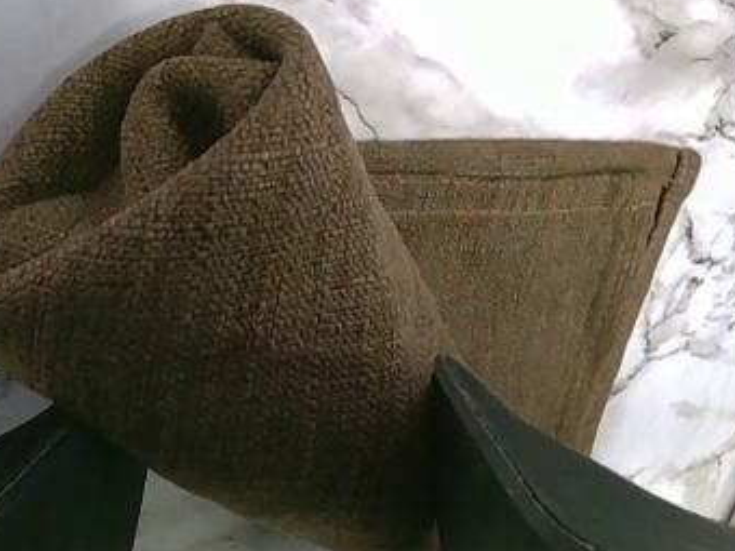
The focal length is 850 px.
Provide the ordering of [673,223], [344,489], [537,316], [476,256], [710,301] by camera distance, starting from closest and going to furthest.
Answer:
[344,489] → [476,256] → [537,316] → [673,223] → [710,301]

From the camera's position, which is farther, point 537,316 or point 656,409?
point 656,409

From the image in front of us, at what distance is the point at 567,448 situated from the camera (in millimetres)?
102

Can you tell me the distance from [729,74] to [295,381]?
6.26 inches

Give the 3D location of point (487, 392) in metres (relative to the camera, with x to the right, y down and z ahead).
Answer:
(0.018, 0.017, 0.127)

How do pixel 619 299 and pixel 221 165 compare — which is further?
pixel 619 299

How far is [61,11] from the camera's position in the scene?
11.7cm

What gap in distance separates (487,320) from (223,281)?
103 mm

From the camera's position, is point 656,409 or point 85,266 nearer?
point 85,266

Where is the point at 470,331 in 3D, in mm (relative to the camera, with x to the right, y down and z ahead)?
(24, 13, 199)

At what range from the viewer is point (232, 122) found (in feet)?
0.382

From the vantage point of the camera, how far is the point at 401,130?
0.163 m

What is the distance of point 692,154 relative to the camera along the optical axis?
22.3 cm

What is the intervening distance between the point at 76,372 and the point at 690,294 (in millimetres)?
200

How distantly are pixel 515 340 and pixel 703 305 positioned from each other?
86 mm

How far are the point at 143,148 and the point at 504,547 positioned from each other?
7.0 centimetres

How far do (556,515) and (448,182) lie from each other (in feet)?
0.339

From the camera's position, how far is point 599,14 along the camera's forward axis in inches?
7.20

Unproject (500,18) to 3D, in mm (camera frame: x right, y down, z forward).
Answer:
(26, -50, 166)

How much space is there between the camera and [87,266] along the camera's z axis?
0.343 feet

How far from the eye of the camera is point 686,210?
236mm

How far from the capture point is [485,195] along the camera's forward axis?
0.184 metres

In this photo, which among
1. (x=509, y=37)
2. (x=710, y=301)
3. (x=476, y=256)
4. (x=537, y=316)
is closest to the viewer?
(x=509, y=37)
